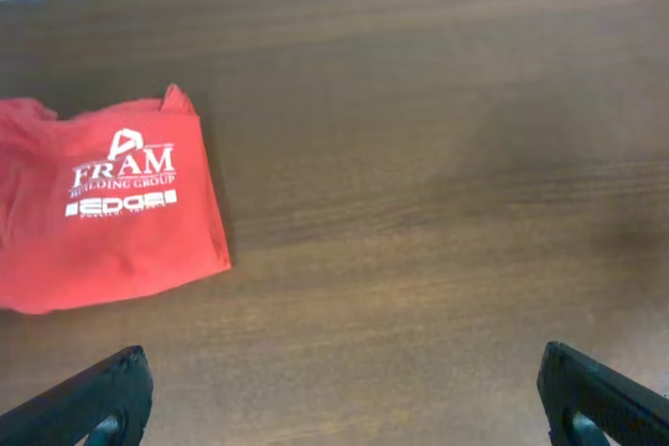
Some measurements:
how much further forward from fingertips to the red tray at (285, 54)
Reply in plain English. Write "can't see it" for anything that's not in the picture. can't see it
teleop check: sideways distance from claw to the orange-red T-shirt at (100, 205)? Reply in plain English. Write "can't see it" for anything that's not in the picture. It comes to 0.226 m left.
